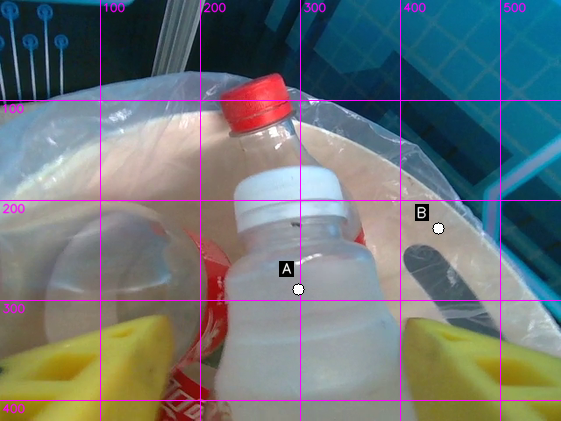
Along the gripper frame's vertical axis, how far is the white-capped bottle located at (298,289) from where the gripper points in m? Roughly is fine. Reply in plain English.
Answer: I'd say 0.01 m up.
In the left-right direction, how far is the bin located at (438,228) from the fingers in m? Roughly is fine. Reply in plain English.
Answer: My estimate is 0.09 m to the right.
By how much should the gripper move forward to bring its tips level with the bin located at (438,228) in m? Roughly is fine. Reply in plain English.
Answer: I'd say 0.12 m.
